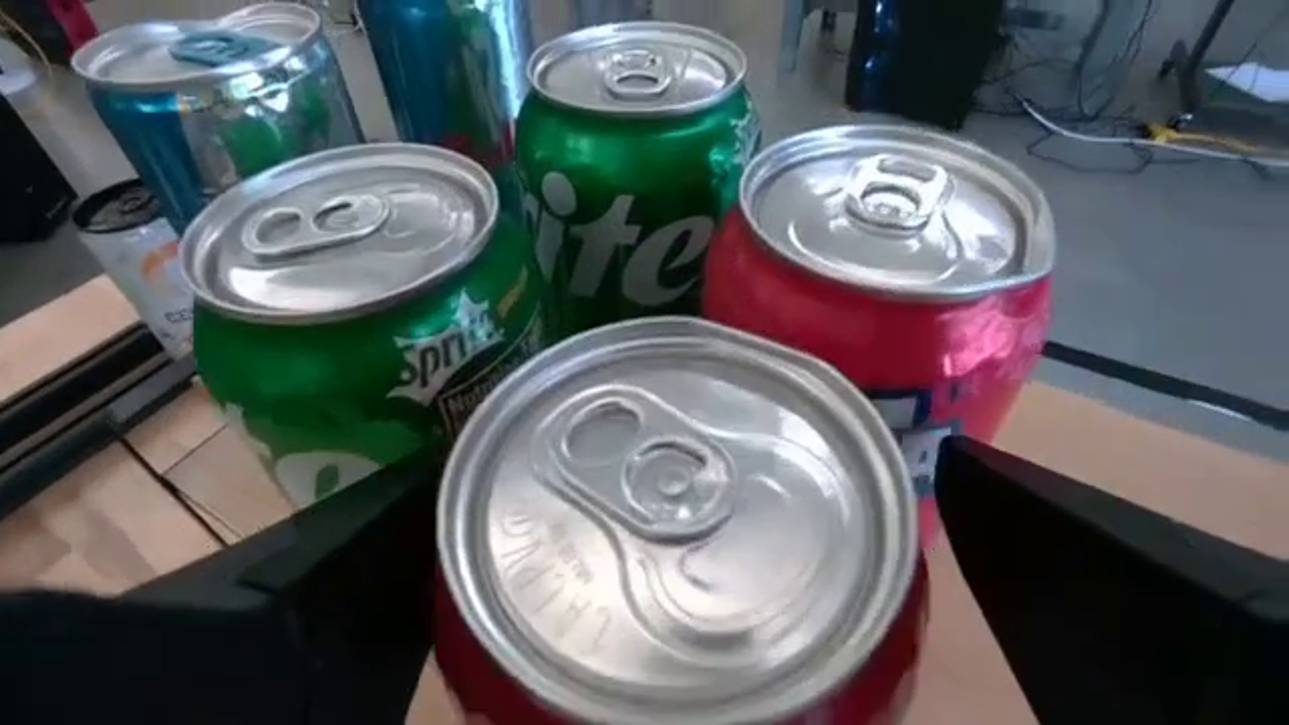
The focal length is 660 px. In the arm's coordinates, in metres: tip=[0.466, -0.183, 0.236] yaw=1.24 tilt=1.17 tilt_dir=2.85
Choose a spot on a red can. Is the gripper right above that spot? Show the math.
Red can: at (675, 484)
Where the gripper would land: (710, 472)
Error right in the picture ~ -0.006 m
Error up in the picture ~ -0.021 m
Picture right, in the arm's axes = (cos(yaw), sin(yaw)) = (cos(1.24), sin(1.24)) = (0.325, 0.946)
Picture up, in the arm's axes = (-sin(yaw), cos(yaw)) = (-0.946, 0.325)
Move = error right * picture right + error up * picture up = -0.006 * (0.325, 0.946) + (-0.021) * (-0.946, 0.325) = (0.018, -0.013) m
Target = tip + move = (0.466, -0.183) + (0.018, -0.013) = (0.484, -0.196) m
Distance to move = sqrt(0.018**2 + (-0.013)**2) = 0.022 m
Lined up (within 0.02 m)? 0.022 >= 0.02, so no
